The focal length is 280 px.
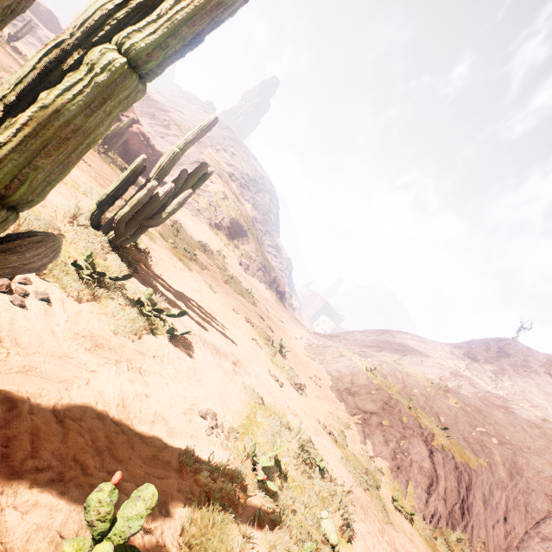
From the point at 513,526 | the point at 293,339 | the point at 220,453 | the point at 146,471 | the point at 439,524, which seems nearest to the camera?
the point at 146,471

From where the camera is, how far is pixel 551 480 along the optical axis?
1259cm

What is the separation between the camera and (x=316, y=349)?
20.7 metres

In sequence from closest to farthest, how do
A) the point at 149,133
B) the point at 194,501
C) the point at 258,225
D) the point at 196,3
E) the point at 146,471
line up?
the point at 196,3 → the point at 146,471 → the point at 194,501 → the point at 149,133 → the point at 258,225

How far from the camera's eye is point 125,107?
1752 millimetres

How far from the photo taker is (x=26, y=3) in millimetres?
1323

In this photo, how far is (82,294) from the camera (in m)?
4.05

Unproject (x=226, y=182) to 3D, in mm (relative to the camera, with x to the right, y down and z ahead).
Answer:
(-9609, -18231, 54022)

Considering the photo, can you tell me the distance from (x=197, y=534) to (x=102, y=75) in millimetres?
3617

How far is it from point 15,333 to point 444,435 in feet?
51.3

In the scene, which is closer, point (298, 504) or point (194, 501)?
point (194, 501)

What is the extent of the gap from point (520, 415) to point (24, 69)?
2457cm

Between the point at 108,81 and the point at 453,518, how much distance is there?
14.4 meters

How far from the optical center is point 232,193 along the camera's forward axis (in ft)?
177

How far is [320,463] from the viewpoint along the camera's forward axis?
5547 mm

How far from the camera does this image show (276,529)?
3.32m

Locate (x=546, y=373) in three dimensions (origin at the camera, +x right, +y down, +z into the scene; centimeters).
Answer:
(3302, 1192, 3371)

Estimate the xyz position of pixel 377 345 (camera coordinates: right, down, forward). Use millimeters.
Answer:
(11792, 7991, 31943)

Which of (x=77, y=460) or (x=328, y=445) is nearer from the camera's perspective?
(x=77, y=460)

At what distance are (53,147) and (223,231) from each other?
35.1m

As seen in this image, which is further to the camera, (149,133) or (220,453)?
(149,133)

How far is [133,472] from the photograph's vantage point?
2.50 metres

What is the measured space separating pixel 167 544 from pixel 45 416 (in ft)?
4.68
